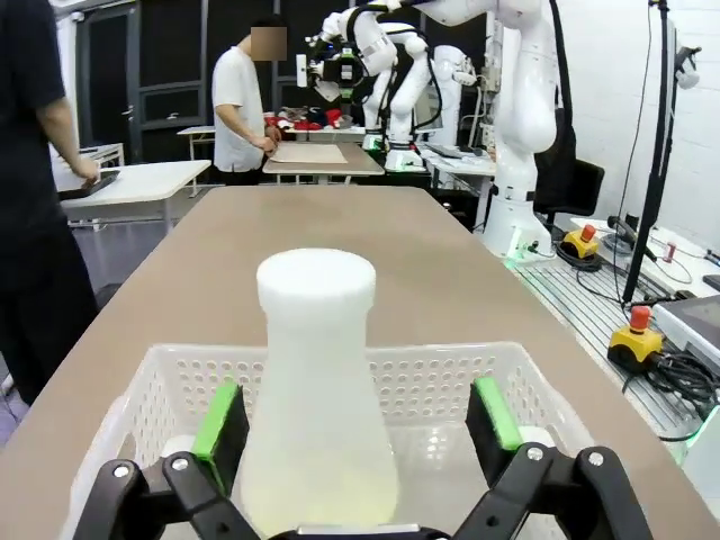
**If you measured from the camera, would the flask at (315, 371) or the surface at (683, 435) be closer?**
flask at (315, 371)

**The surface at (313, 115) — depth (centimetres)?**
391.6

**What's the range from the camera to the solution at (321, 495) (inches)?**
6.0

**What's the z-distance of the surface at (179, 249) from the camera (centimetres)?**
64.5

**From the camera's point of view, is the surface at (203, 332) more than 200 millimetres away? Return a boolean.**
true

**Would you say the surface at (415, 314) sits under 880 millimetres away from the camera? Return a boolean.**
true

